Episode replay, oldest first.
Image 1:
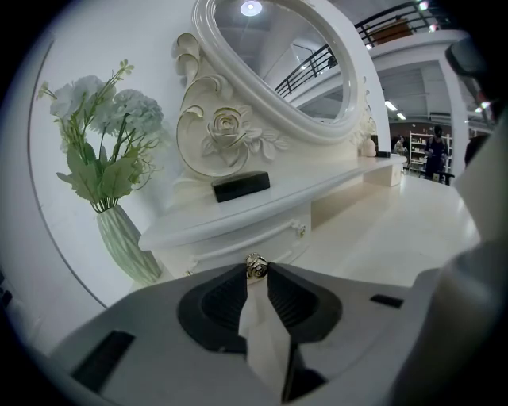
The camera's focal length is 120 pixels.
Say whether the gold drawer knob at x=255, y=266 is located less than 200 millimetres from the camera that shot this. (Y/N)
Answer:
Y.
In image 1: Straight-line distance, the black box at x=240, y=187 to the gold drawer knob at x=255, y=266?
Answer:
80 millimetres.
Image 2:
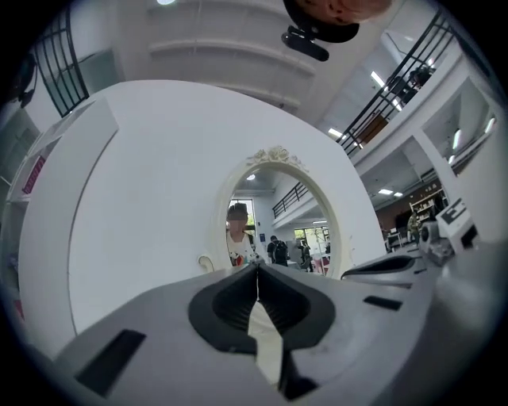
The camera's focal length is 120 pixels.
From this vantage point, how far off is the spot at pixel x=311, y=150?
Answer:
703 millimetres.
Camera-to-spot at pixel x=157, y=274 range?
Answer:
265 millimetres.
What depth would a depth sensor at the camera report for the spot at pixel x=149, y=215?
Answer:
326 millimetres.
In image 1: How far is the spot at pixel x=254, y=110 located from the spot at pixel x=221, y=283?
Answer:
253 millimetres.
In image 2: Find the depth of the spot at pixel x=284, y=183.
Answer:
559 millimetres.
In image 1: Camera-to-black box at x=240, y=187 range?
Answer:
125 millimetres.
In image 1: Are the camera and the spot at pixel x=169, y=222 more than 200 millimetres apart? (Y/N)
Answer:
N.
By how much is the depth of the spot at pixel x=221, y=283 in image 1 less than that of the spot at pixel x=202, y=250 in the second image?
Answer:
260 millimetres.
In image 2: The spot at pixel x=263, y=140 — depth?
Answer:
604 millimetres.
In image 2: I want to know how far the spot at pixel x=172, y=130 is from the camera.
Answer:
502 millimetres.
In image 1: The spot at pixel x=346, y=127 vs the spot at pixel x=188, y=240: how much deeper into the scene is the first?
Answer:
174 millimetres.
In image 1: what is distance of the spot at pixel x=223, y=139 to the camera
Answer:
169 millimetres.
